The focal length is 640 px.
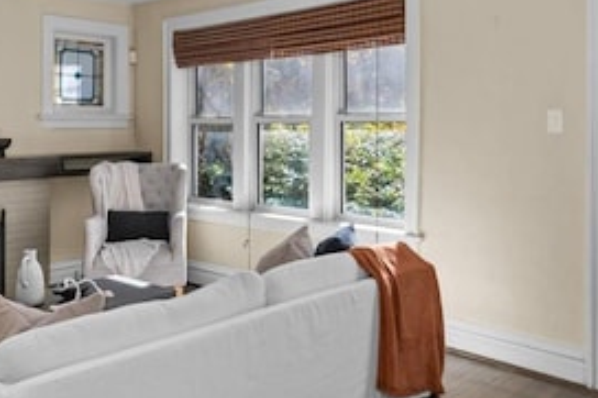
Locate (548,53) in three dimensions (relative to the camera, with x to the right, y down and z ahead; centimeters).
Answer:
(127, -75, 320)

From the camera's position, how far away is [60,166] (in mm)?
5006

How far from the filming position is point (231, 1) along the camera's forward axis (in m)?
4.85

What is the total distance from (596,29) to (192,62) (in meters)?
3.18

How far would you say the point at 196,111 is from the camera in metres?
5.49

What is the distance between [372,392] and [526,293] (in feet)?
3.62

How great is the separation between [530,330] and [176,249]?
8.39 ft

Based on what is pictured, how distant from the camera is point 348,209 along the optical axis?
442 cm

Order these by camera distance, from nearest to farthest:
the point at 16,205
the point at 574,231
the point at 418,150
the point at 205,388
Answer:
the point at 205,388 → the point at 574,231 → the point at 418,150 → the point at 16,205

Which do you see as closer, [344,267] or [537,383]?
[344,267]

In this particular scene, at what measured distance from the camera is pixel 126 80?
18.8ft

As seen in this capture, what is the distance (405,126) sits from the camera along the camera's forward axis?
12.8 ft

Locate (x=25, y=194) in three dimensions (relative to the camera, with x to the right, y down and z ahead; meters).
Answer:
(-2.14, -0.05, 5.03)

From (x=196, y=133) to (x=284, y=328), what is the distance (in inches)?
134

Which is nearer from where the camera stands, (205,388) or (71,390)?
(71,390)

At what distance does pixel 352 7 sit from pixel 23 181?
2.90 metres

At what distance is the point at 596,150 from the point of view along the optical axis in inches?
121

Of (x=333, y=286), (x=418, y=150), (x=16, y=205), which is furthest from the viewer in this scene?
(x=16, y=205)

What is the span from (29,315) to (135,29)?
4233mm

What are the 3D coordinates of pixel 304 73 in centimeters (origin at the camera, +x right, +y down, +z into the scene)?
(4, -93, 459)

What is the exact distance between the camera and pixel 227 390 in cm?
217

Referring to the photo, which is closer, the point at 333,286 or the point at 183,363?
the point at 183,363

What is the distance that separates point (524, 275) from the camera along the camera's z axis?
341 cm
